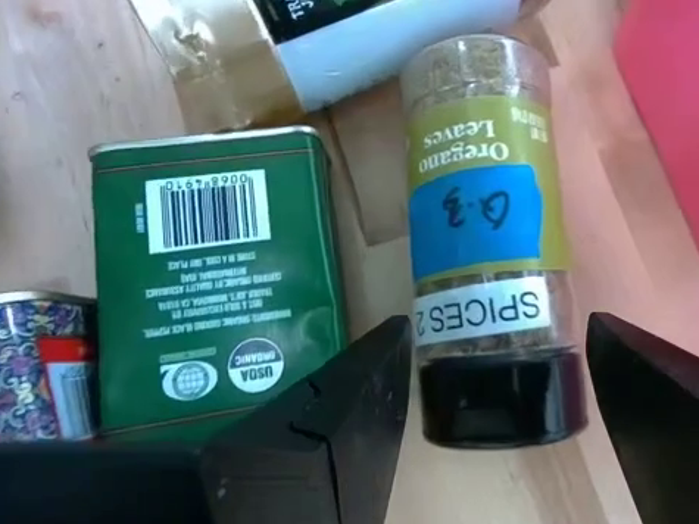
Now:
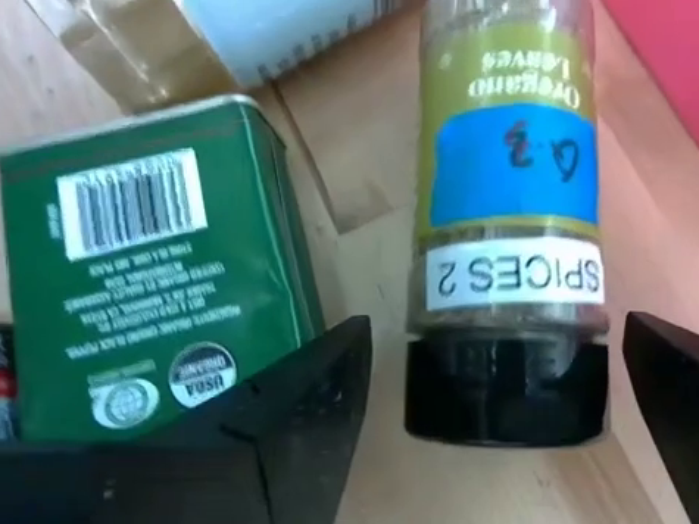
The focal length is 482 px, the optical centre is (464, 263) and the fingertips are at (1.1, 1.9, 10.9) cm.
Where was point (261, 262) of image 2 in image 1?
[311, 275]
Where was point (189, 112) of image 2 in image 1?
[263, 136]
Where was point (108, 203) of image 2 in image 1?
[187, 208]
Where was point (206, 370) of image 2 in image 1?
[259, 360]
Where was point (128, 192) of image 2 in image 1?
[205, 200]
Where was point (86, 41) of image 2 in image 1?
[196, 79]
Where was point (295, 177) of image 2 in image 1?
[335, 190]
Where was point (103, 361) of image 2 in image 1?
[173, 343]
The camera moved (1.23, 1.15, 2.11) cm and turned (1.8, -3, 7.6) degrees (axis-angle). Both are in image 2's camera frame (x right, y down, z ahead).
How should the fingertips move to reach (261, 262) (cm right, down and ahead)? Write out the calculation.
Match in image 1: (311, 275)
Lens distortion: small
Corrected for the turn = (311, 275) rotated by (-1.8, 3, -7.6) degrees = (342, 308)
Parallax in x = 342 − 261 = 81 px
Pixels from centre = 342 − 464 = -122 px
Depth = (focal length × move right − pixels from centre × move ahead) ÷ parallax = (482 × 1.23 − (-122) × 2.11) ÷ 81 = (592.86 − (-257.42)) ÷ 81 = 850.28 ÷ 81 = 10.5 cm
Right of the camera = (x − centre x) × depth ÷ focal length = (261 − 464) × 10.5 ÷ 482 = -4.4 cm
Down from the camera = (y − centre y) × depth ÷ focal length = (262 − 263) × 10.5 ÷ 482 = 0.0 cm
Offset = (right, down, depth) − fingertips = (-4.4, 0.0, 10.5) − (1.1, 1.9, 10.9) = (-5.5, -1.9, -0.4) cm
Is that point where the fingertips would close? no
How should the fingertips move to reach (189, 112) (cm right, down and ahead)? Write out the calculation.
Match in image 1: (263, 136)
Lens distortion: small
Corrected for the turn = (263, 136) rotated by (-1.8, 3, -7.6) degrees = (280, 180)
Parallax in x = 280 − 189 = 91 px
Pixels from centre = 280 − 464 = -184 px
Depth = (focal length × move right − pixels from centre × move ahead) ÷ parallax = (482 × 1.23 − (-184) × 2.11) ÷ 91 = (592.86 − (-388.24)) ÷ 91 = 981.1 ÷ 91 = 10.8 cm
Right of the camera = (x − centre x) × depth ÷ focal length = (189 − 464) × 10.8 ÷ 482 = -6.2 cm
Down from the camera = (y − centre y) × depth ÷ focal length = (112 − 263) × 10.8 ÷ 482 = -3.4 cm
Offset = (right, down, depth) − fingertips = (-6.2, -3.4, 10.8) − (1.1, 1.9, 10.9) = (-7.3, -5.3, -0.1) cm
Is that point where the fingertips would close? no
